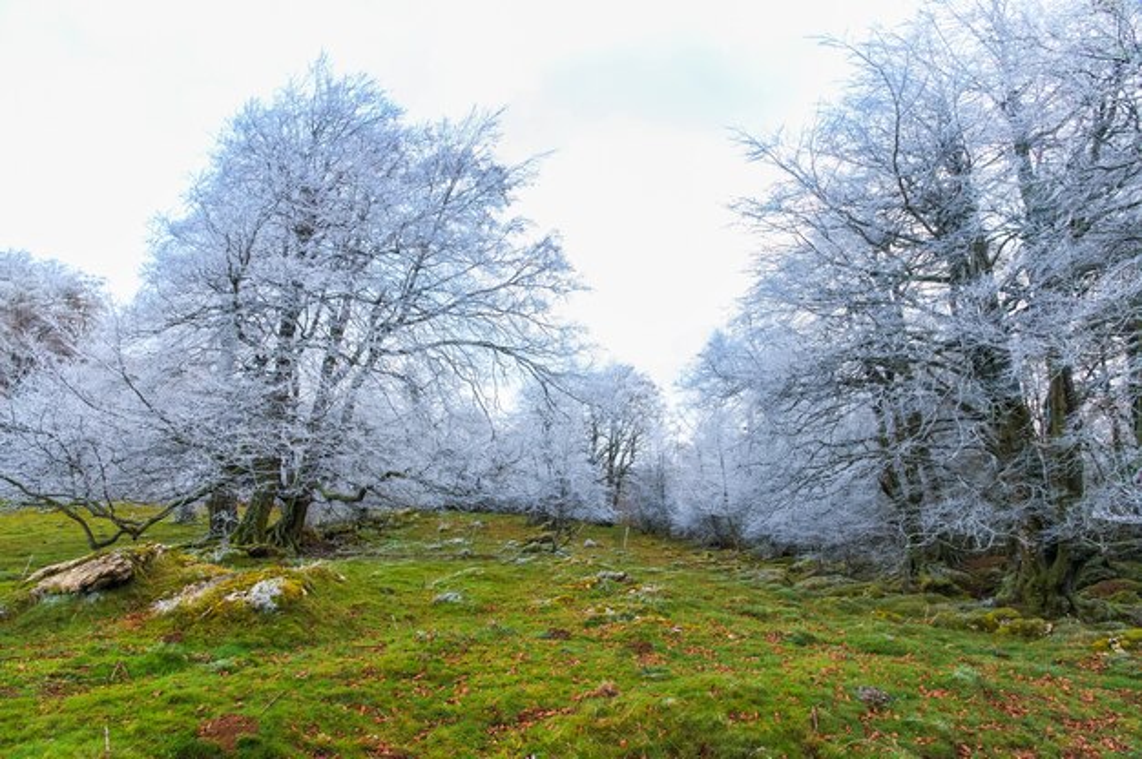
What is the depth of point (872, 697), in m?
6.805
